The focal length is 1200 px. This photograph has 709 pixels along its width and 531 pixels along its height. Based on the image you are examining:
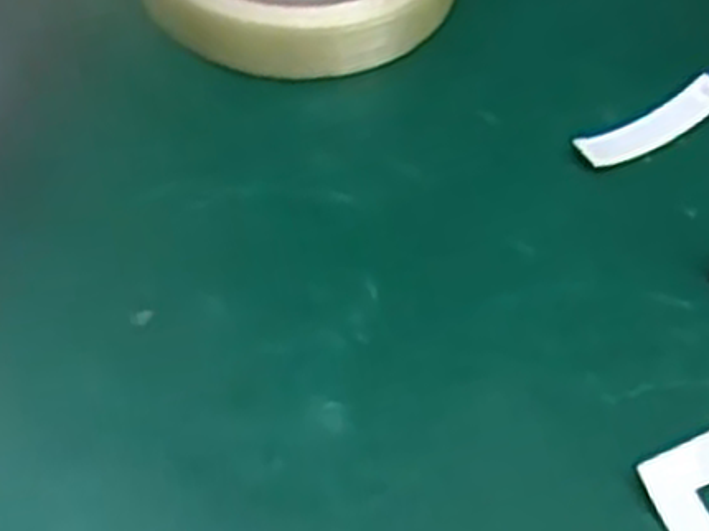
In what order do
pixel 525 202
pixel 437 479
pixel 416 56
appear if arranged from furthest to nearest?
1. pixel 416 56
2. pixel 525 202
3. pixel 437 479

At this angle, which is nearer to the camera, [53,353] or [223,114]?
[53,353]

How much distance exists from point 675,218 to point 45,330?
16.3 centimetres

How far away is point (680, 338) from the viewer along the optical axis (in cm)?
29.5

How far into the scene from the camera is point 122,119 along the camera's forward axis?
317 millimetres

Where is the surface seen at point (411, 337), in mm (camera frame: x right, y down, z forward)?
(14, 17, 289)

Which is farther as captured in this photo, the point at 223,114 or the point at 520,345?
the point at 223,114

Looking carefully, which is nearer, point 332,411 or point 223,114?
point 332,411

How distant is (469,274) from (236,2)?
10.1 cm

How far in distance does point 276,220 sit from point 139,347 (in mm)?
51

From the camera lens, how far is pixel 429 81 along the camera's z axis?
34.4cm

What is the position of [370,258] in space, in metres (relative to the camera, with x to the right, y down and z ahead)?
(0.004, -0.002, 0.302)

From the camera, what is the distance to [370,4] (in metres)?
0.336

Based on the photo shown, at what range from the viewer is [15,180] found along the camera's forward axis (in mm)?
295

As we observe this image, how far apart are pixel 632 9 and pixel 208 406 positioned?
185mm

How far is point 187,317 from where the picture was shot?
0.287 m

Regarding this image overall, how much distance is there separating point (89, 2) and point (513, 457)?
0.570ft

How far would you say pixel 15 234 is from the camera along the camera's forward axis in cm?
28.7

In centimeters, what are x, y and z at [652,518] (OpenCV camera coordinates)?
(6.3, 5.4, 26.3)

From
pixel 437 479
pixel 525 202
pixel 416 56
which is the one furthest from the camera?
pixel 416 56

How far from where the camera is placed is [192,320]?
0.940 feet

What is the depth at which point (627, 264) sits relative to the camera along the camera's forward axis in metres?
0.308

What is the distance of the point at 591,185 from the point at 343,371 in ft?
0.290
